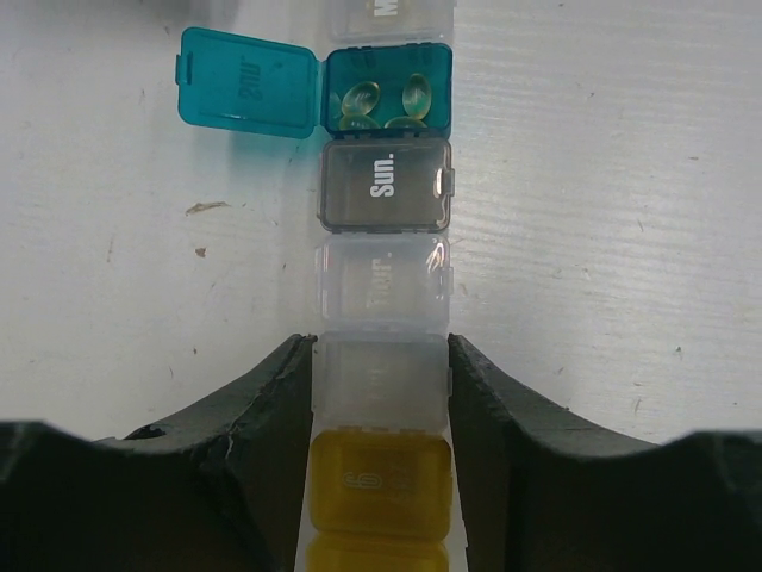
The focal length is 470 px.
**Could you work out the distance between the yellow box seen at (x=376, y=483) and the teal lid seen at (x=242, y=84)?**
around 122 millimetres

